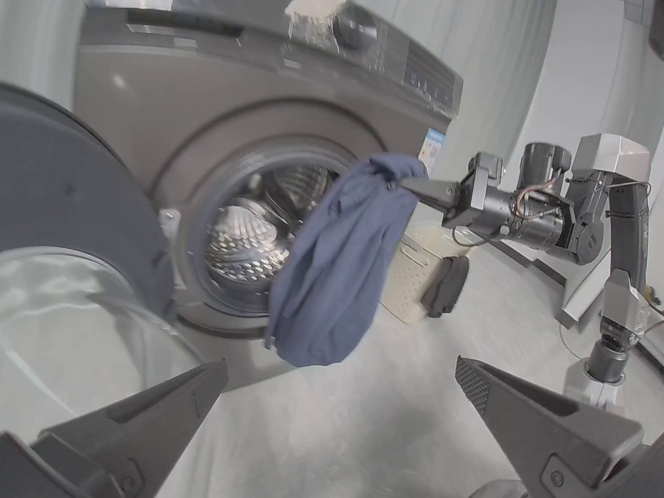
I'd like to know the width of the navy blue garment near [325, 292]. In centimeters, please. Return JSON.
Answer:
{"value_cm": 12.0}
